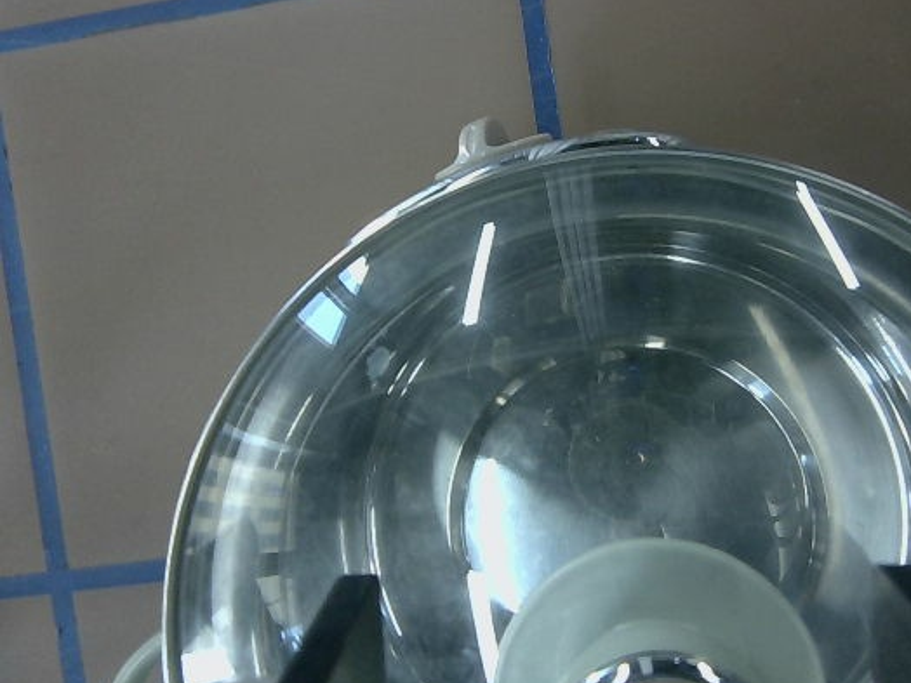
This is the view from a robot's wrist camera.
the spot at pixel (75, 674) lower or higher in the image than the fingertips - Lower.
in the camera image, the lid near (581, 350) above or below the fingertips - Above.
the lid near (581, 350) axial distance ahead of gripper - 0.13 m.
